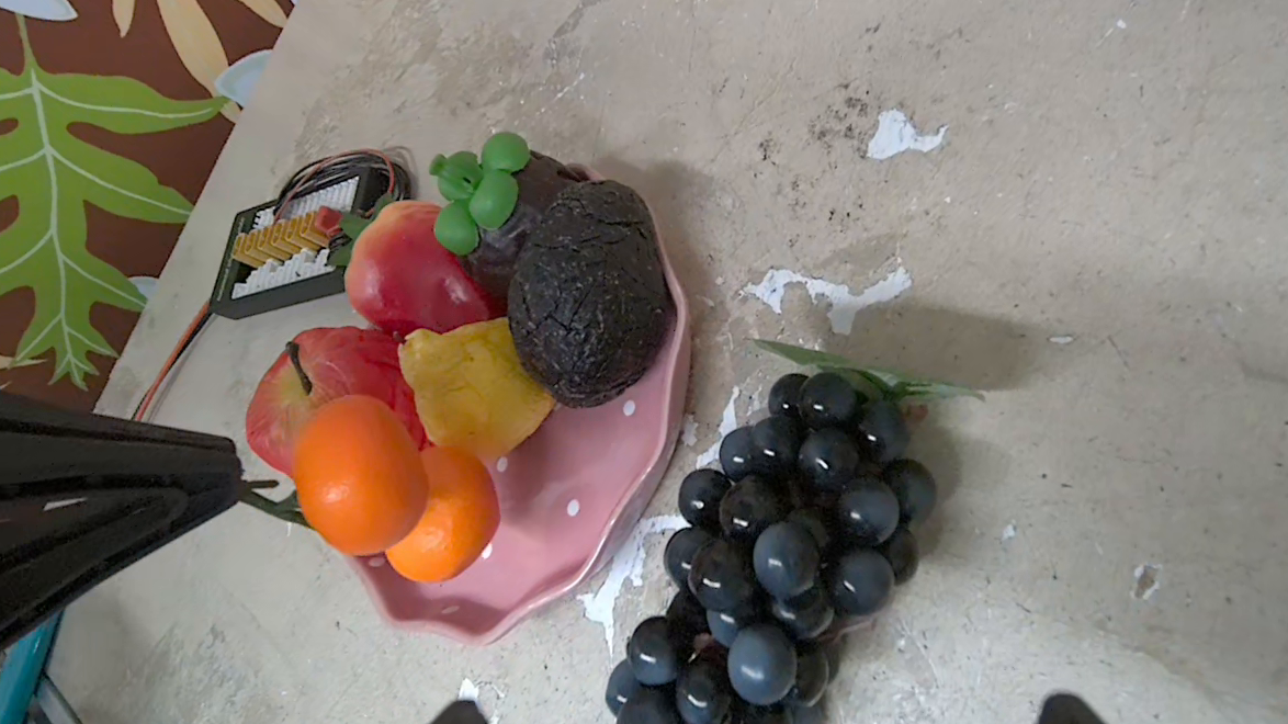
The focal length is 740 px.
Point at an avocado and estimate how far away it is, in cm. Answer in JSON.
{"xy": [591, 308], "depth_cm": 25.9}
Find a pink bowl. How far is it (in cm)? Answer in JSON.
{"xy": [576, 482], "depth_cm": 29.9}
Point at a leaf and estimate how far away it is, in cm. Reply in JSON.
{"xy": [35, 167], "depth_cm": 53.0}
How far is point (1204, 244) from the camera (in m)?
0.227
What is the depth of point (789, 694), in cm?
20.6
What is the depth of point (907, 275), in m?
0.271
